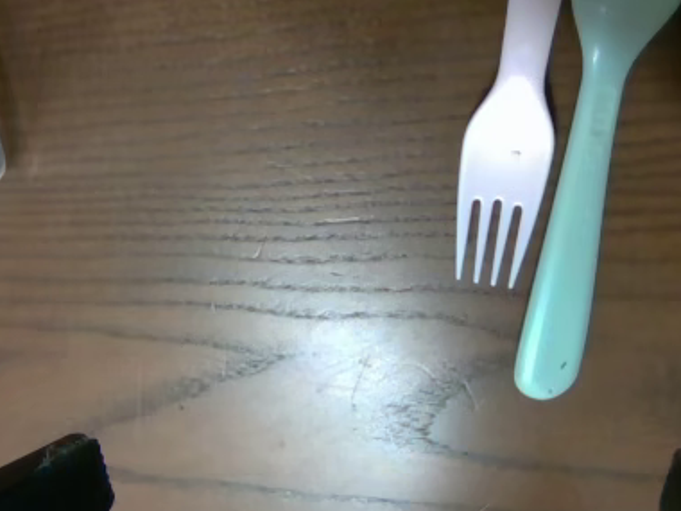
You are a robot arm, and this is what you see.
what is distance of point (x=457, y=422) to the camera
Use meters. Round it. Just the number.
0.20

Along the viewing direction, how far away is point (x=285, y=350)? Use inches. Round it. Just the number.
8

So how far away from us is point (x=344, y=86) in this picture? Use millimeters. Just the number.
170

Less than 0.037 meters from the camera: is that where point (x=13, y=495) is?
no

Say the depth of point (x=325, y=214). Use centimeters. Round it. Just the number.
18

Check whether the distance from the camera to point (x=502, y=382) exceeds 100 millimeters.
yes

